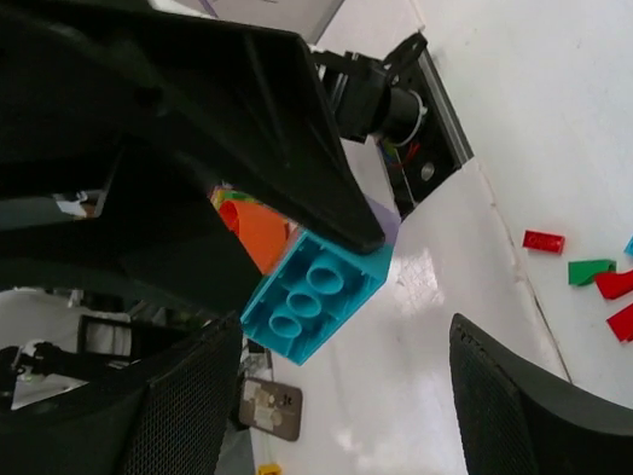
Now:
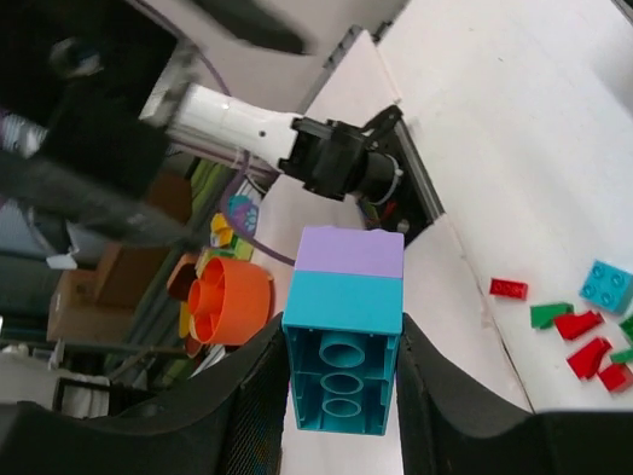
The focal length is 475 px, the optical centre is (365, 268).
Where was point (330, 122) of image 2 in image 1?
[349, 54]
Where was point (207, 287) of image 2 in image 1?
hidden
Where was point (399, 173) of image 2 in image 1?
[423, 111]
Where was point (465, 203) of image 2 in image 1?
[497, 146]
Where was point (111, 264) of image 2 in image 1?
hidden
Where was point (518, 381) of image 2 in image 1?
[551, 339]
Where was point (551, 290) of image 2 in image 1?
[592, 245]
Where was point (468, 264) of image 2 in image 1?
[499, 213]
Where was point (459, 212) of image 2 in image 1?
[490, 155]
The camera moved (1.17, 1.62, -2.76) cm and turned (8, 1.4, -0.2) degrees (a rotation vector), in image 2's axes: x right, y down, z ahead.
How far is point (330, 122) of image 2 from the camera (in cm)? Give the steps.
Match in image 1: (349, 54)
Lens distortion: small
Without the rotation = (349, 54) rotated by (-8, -1.4, 0.2) degrees = (339, 129)
Disparity in x = 339 − 330 = 9 px, too small to triangulate
Depth ≈ 53.8 cm
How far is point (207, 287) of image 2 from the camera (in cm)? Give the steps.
Match in image 1: hidden, so can't triangulate
Depth ≈ 81.4 cm
